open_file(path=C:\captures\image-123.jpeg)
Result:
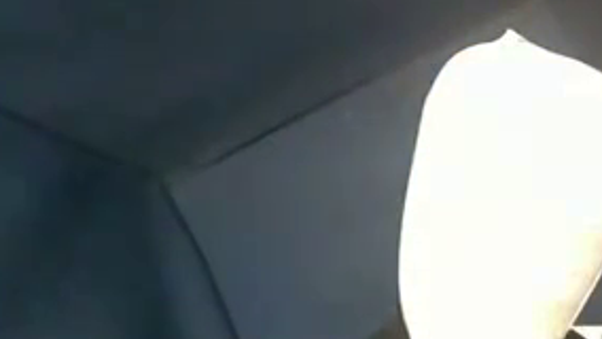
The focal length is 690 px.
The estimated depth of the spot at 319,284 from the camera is 303 mm.
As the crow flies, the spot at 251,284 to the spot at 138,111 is 90 mm.
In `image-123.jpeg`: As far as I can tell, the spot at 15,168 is 256 mm from the camera.
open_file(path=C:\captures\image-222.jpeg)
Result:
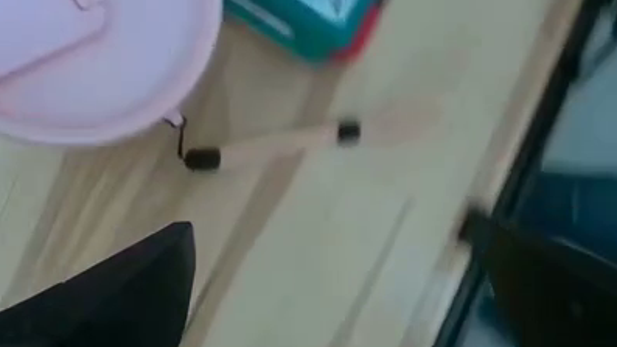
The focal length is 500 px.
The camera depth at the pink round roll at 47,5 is 136 mm.
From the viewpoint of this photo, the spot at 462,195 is 305 mm away.
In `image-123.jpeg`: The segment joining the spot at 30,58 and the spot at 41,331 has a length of 89 mm.
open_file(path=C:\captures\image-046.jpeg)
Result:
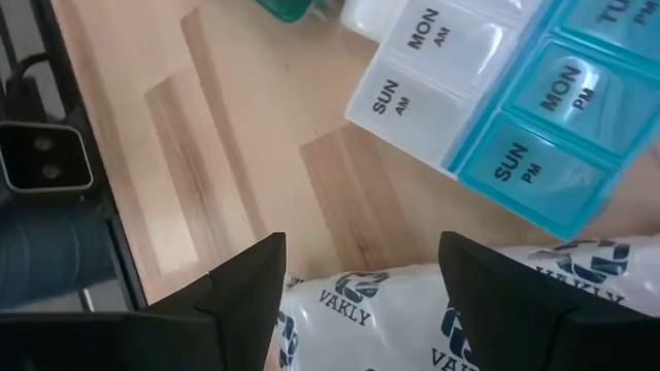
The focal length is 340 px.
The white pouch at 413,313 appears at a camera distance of 123 mm.
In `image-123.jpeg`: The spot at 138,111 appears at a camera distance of 286 mm.
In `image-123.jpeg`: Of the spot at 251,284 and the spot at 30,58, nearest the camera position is the spot at 30,58.
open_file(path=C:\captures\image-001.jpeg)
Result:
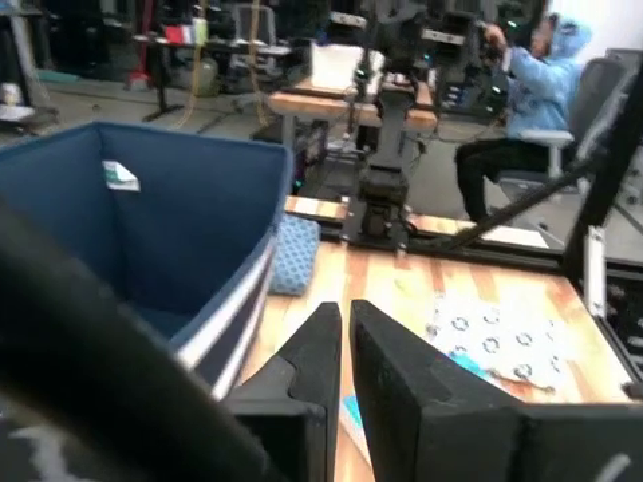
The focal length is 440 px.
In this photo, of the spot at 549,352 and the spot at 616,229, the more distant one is the spot at 616,229.
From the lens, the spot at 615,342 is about 660 mm away.
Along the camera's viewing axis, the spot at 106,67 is 5324 mm out.
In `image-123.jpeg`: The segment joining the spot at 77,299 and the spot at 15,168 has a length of 50 mm.
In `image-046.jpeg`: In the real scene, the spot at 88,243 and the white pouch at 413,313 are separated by 220 mm, point to point.
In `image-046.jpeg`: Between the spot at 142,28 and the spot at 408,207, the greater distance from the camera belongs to the spot at 142,28.
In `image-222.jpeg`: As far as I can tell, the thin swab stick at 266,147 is 253 mm from the camera.
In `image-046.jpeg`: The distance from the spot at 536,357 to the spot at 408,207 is 98 mm.
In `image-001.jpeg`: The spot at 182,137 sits 516 mm from the camera.
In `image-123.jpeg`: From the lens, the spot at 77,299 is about 252 mm away.
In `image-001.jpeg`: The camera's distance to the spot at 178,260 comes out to 575 mm.
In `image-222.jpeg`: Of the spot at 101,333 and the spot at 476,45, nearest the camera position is the spot at 101,333.
